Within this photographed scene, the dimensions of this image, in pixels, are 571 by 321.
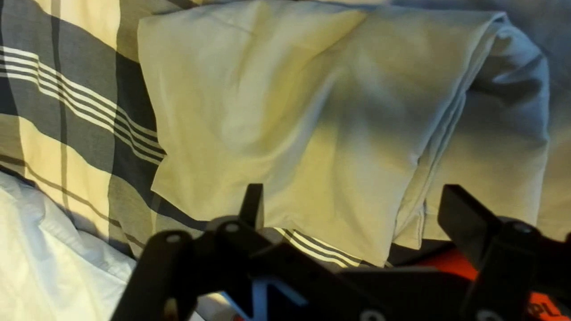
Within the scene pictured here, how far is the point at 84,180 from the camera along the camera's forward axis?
0.437 metres

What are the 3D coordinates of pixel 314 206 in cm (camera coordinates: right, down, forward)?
(2.2, 3.7, 27.1)

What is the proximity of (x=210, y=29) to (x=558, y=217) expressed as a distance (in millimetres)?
277

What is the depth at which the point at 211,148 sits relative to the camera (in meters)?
0.263

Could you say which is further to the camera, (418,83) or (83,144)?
(83,144)

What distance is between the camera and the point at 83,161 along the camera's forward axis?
42.1cm

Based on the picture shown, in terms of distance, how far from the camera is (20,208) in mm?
472

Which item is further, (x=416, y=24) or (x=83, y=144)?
(x=83, y=144)

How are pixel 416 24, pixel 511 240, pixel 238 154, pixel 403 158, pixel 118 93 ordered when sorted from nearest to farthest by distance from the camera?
pixel 511 240 < pixel 416 24 < pixel 403 158 < pixel 238 154 < pixel 118 93

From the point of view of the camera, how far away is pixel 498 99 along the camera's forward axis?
0.660 feet

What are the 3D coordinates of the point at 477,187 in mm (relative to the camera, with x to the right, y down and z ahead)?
(131, 18, 226)

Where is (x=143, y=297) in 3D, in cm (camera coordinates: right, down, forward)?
(-3.7, 3.5, 8.3)

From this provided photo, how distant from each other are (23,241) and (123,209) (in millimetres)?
167

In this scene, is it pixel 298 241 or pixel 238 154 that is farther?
pixel 298 241

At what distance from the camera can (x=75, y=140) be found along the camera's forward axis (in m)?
0.411

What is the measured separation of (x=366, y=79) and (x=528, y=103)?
97mm

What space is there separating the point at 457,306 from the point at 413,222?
0.174 m

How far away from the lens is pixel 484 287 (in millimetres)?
78

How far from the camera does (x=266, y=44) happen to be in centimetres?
22.0

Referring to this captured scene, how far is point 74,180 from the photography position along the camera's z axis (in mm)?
446

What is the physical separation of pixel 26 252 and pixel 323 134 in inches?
18.61

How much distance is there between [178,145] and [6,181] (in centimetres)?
37.8

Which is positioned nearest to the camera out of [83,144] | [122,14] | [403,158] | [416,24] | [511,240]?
[511,240]
